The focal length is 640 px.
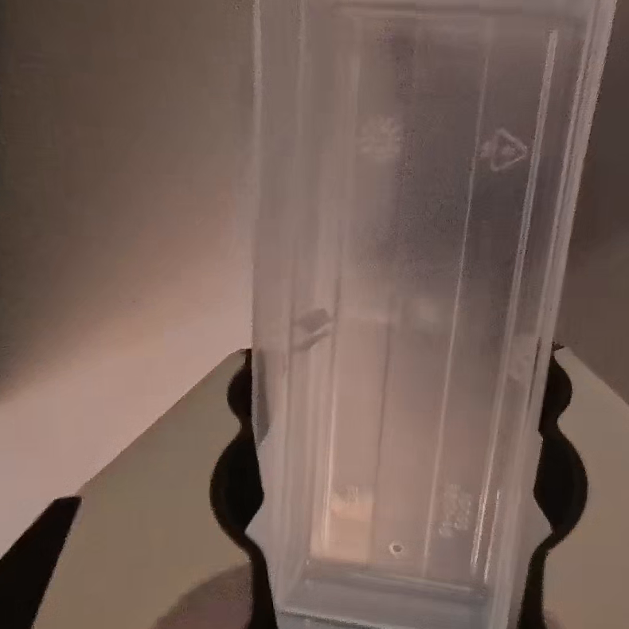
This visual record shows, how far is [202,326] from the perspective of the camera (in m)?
0.204

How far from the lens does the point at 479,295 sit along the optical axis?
132 millimetres

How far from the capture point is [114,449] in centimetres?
23.1

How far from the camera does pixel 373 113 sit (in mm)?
130

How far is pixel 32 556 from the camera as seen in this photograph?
3.26 inches

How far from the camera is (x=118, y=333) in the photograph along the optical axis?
213mm
